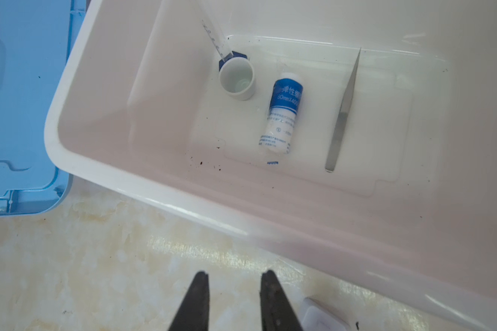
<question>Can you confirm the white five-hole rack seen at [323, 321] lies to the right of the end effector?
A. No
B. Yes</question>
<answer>B</answer>
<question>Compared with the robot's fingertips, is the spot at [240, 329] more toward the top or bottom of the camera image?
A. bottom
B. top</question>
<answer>A</answer>
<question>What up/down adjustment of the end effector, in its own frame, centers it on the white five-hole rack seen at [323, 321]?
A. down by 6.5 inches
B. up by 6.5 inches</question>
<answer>A</answer>
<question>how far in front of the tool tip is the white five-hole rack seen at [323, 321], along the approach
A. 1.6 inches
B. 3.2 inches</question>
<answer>B</answer>
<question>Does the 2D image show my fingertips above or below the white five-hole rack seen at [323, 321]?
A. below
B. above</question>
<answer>B</answer>
